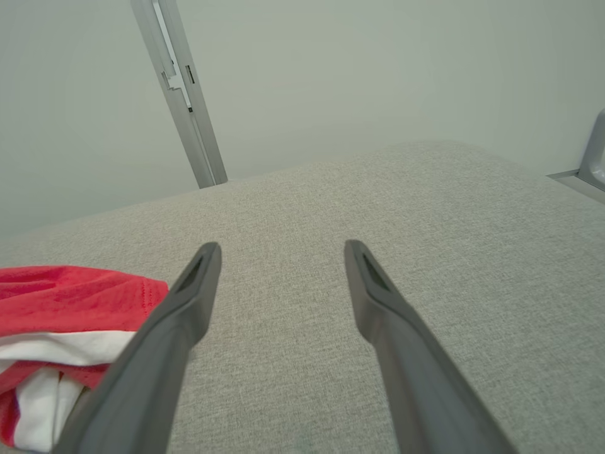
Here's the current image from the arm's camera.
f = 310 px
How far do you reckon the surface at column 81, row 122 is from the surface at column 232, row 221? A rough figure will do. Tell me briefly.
Close to 51 cm.
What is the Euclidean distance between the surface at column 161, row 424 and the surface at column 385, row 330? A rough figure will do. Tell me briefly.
Around 5 cm.
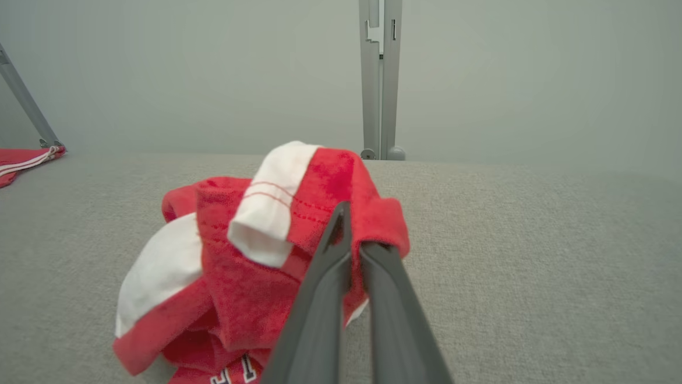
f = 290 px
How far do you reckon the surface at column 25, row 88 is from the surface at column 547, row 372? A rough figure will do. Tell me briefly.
Close to 125 cm.
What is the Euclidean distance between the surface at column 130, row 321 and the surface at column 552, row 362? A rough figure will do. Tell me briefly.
Around 22 cm.
